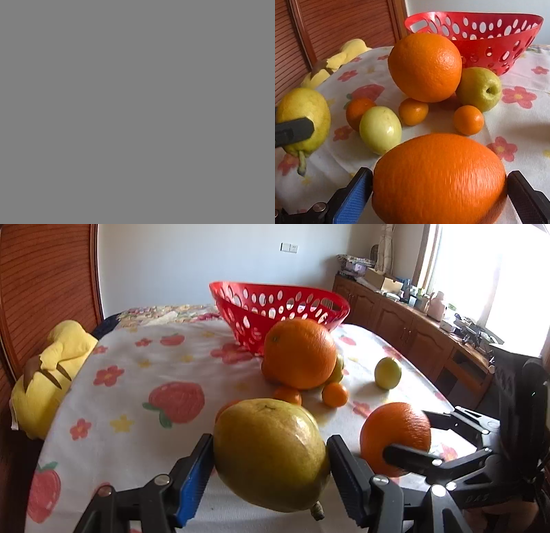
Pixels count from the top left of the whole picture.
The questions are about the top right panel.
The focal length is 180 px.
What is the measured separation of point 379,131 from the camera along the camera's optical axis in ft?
0.609

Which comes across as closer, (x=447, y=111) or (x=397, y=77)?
(x=397, y=77)

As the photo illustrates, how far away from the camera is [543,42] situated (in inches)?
60.06

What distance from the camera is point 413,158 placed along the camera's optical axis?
0.316 feet

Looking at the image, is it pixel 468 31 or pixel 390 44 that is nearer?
pixel 468 31

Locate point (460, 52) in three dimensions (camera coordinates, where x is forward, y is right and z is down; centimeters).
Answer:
(22.6, 6.1, -7.9)

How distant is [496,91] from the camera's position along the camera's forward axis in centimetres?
19.8

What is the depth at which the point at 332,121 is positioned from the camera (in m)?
0.290

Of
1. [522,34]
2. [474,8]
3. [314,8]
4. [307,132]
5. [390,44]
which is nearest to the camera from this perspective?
[307,132]

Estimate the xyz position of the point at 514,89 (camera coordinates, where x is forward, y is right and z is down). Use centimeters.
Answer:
(25.5, 15.8, -3.8)

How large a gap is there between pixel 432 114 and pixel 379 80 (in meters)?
0.168

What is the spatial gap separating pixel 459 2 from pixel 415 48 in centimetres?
204.5

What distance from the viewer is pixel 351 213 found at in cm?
8.2

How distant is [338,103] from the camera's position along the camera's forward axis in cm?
33.4

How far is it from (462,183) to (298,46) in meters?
0.967

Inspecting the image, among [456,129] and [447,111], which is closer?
[456,129]

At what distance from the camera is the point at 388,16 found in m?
1.196

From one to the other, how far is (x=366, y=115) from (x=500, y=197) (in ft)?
0.501

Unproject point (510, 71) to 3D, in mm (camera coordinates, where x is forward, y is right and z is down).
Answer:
(297, 177, -76)

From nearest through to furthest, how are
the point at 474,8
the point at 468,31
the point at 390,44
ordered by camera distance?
the point at 468,31
the point at 390,44
the point at 474,8

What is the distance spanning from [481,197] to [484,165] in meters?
0.019

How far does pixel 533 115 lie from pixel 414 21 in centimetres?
26.7

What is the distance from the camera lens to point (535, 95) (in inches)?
9.13
